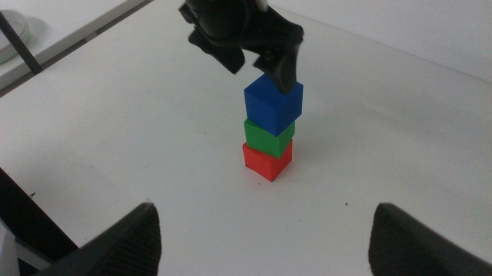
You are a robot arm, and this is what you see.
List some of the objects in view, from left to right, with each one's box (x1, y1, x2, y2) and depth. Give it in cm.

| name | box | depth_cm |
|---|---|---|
| red cube | [243, 140, 293, 182] | 46.9 |
| green cube | [244, 119, 295, 159] | 44.6 |
| blue cube | [244, 74, 304, 136] | 38.4 |

